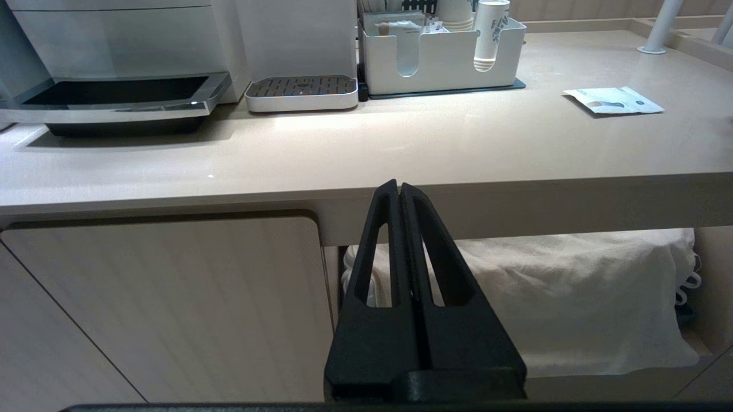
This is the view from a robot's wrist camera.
larger camera distance the spot at [159, 34] or the spot at [240, 245]: spot at [159, 34]
direct distance the spot at [159, 34]–the spot at [470, 172] (cm): 51.7
the spot at [240, 245] distance from the spot at [515, 110] (cm): 48.5
camera range to the spot at [470, 172] (cm): 48.5
the spot at [515, 110] camera distance (cm): 62.4
depth of the spot at [219, 232] (cm): 48.5
estimated 3D distance, the spot at [137, 283] to the spot at [219, 232] (cm): 17.2
